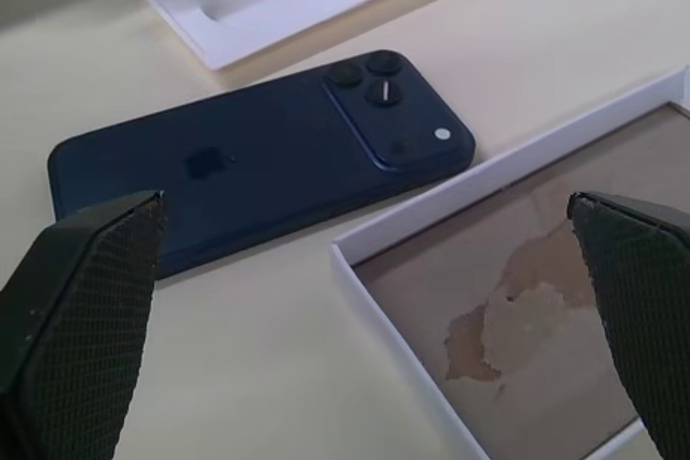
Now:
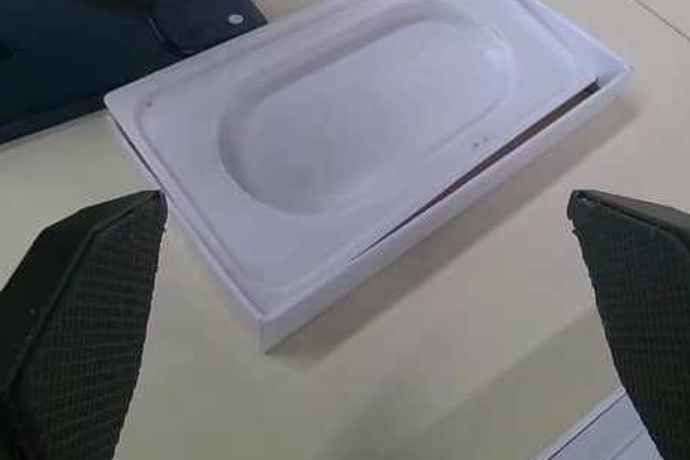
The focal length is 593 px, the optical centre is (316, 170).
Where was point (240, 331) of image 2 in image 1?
out of view
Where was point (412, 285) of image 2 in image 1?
out of view
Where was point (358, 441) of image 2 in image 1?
out of view
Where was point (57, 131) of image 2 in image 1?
[279, 239]
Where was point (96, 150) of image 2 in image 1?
[320, 264]
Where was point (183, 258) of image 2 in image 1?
[425, 400]
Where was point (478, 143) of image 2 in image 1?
out of view
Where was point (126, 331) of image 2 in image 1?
on the gripper
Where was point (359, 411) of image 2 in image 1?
out of view
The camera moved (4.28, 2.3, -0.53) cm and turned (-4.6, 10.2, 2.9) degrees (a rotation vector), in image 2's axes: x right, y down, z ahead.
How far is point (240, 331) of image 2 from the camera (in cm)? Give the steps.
Same point in image 1: out of view, so can't triangulate
Depth by eye ≈ 16.3 cm
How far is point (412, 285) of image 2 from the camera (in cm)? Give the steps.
Same point in image 1: out of view, so can't triangulate
Depth by eye ≈ 17.4 cm
